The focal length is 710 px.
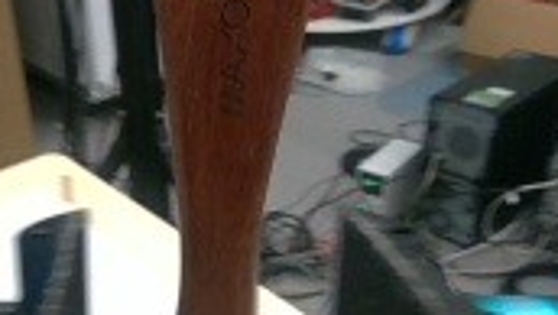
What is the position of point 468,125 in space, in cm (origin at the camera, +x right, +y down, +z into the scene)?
(40.8, -6.5, 169.8)

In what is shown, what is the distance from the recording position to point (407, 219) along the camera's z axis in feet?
6.184

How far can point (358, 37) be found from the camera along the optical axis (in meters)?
3.070

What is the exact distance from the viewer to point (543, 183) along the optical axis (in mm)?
1683

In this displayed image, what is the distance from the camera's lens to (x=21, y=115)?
2.168m

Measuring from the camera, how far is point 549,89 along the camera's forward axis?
1.790 meters

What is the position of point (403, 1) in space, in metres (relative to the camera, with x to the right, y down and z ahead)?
(0.487, -0.628, 3.149)

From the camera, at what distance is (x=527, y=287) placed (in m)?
1.680

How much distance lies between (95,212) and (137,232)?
6.1 centimetres

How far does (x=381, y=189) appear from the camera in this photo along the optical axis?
5.950ft

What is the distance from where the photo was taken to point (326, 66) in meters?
2.872

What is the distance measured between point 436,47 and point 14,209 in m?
2.592

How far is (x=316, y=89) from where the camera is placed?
2718 millimetres

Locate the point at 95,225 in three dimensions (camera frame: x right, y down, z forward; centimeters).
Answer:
(-18.5, 6.8, 69.1)

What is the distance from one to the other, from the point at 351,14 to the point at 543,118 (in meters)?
1.312

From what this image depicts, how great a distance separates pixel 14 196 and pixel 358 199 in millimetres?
1382
